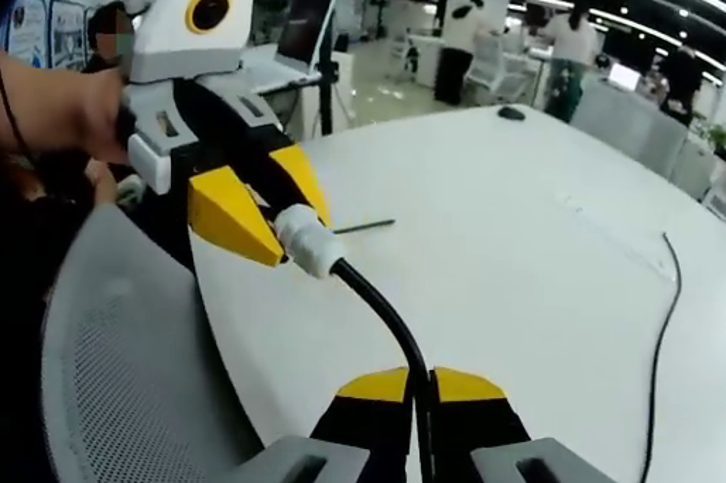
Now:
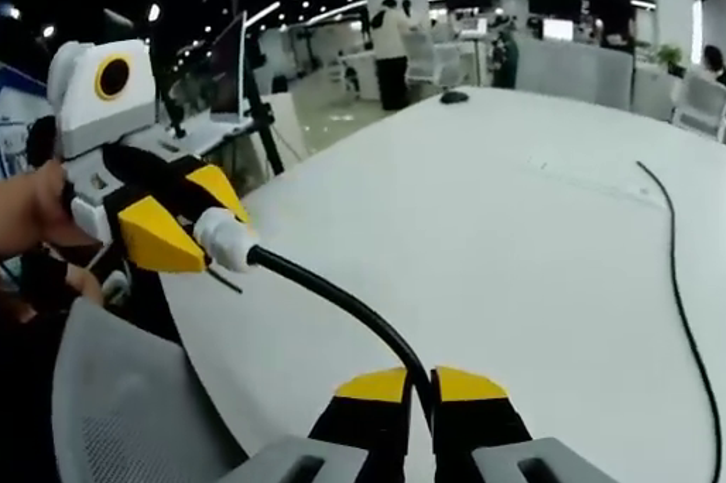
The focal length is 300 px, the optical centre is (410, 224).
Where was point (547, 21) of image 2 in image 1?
[615, 65]
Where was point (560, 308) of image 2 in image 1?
[557, 343]
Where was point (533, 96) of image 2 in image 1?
[584, 137]
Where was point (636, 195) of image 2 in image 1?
[651, 264]
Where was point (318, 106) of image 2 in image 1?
[372, 75]
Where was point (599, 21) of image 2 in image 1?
[665, 81]
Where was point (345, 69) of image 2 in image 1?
[408, 48]
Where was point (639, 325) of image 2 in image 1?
[618, 380]
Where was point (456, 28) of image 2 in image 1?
[527, 43]
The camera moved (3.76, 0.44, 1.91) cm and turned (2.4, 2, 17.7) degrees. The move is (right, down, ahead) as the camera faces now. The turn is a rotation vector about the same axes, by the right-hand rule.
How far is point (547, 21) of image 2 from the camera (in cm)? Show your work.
In image 1: (615, 65)
Lens distortion: too large to triangulate
Estimated depth ≈ 264.0 cm
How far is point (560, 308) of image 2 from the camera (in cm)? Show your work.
In image 1: (557, 343)
Lens distortion: too large to triangulate
Estimated depth ≈ 27.2 cm
